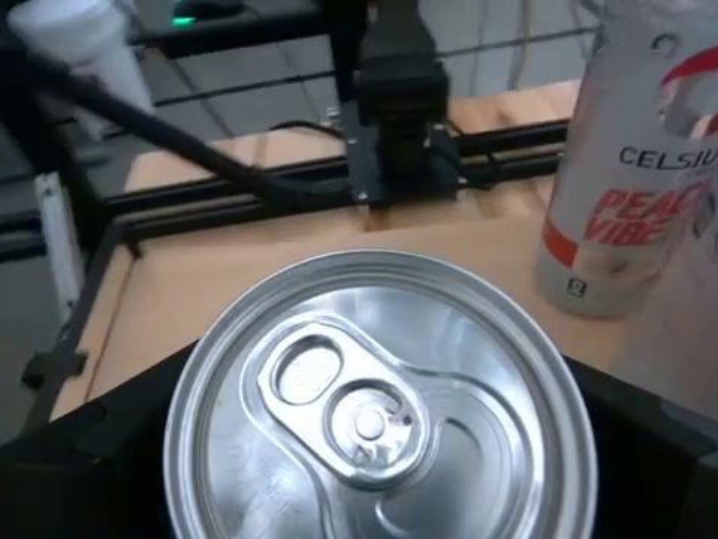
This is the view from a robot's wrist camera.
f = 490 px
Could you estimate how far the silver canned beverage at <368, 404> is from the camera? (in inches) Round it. 3 in
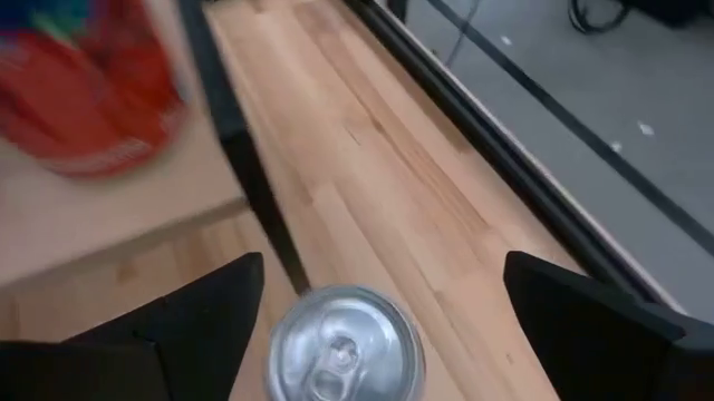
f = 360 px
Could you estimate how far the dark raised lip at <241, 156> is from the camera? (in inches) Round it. 5 in
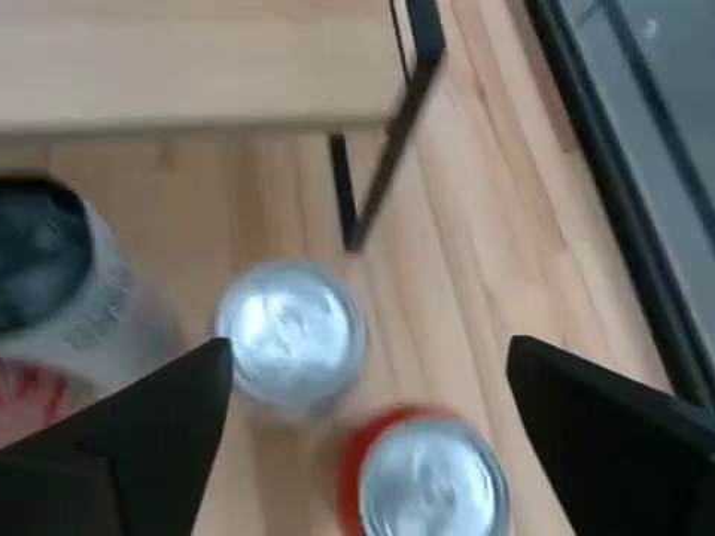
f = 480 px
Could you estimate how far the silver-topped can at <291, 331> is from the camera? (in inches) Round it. 7 in
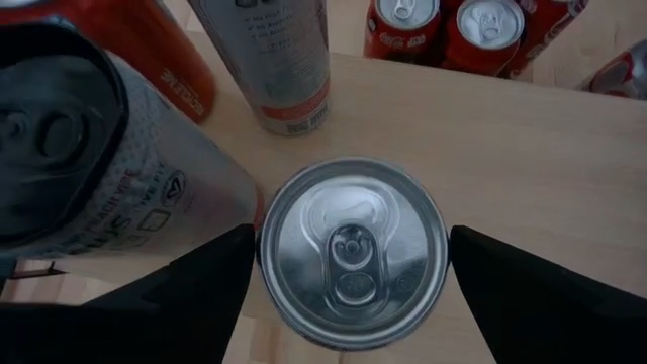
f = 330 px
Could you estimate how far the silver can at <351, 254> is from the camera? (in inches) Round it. 4 in
